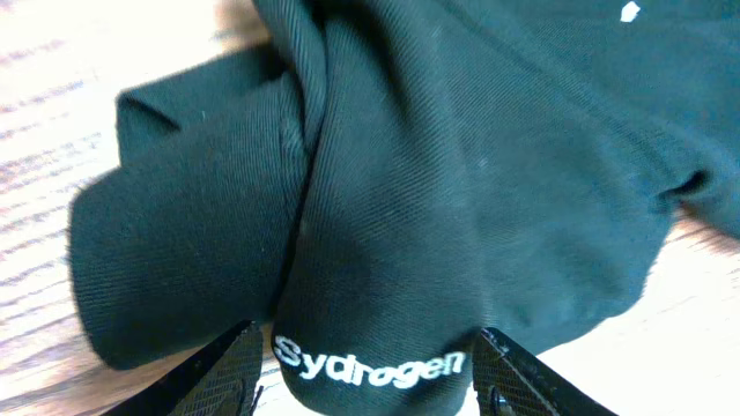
Looking down the gripper's axis, the fingertips are behind the sleeve @ (180, 221) by 0.7cm.
To point straight at the sleeve @ (180, 221), the robot's hand shifts in its camera picture up.
Measured sideways from the fingers, the position of the sleeve @ (180, 221) is 4.4cm to the left.
The sideways correction needed to align the end effector with the dark fabric @ (424, 185) is 1.2cm to the right.
Along the camera's viewing axis, the dark fabric @ (424, 185) is 8.1cm out.
